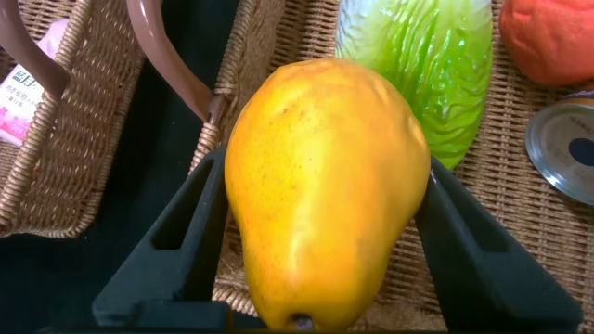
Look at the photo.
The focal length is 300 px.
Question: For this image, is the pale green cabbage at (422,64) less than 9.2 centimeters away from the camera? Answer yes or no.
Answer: no

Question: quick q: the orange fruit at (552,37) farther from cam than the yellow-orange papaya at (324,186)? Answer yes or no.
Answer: yes

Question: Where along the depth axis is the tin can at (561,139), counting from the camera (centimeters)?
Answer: 17.6 centimeters

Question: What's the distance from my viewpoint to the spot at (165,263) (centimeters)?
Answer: 7.3 centimeters

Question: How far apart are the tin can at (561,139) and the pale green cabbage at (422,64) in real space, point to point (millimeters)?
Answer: 102 millimeters

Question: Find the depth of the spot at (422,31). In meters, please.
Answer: 0.153 meters

